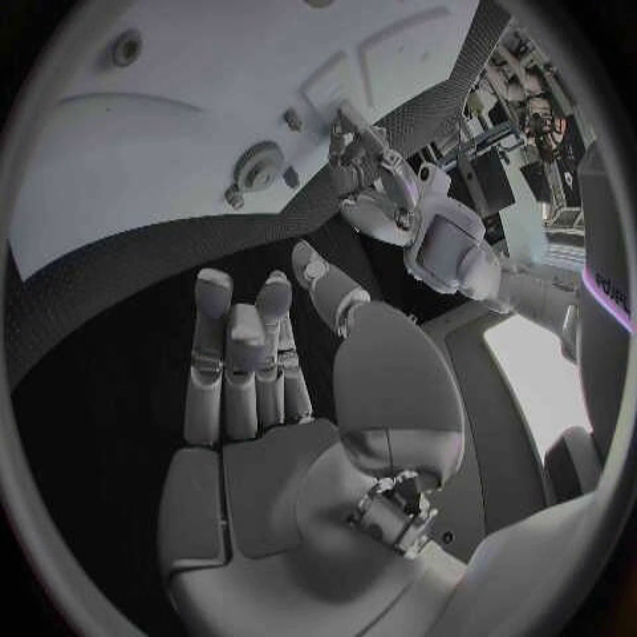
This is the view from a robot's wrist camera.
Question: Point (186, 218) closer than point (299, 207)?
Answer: Yes.

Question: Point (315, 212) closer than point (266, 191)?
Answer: No.

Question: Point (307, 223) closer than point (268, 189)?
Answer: No.

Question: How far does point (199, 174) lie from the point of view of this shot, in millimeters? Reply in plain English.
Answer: 129 millimeters.

